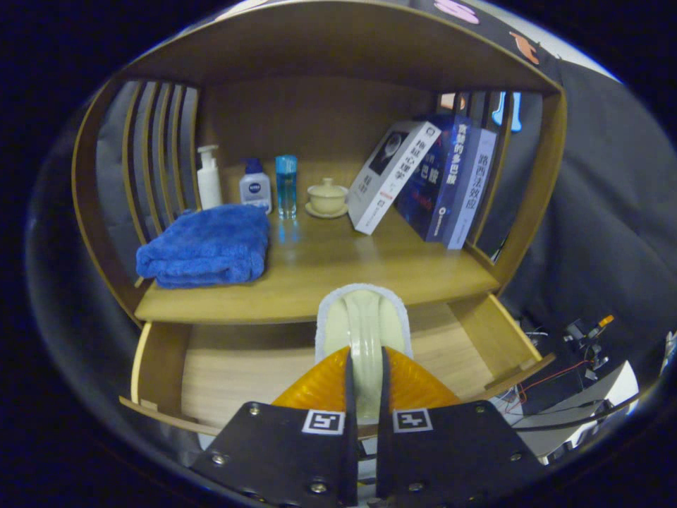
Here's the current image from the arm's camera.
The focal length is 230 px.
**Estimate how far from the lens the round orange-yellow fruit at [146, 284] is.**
Not in this picture.

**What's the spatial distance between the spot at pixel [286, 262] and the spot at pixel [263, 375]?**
190 mm.

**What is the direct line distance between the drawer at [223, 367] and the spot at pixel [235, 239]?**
211 mm.

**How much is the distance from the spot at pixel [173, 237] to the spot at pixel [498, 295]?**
498 mm.

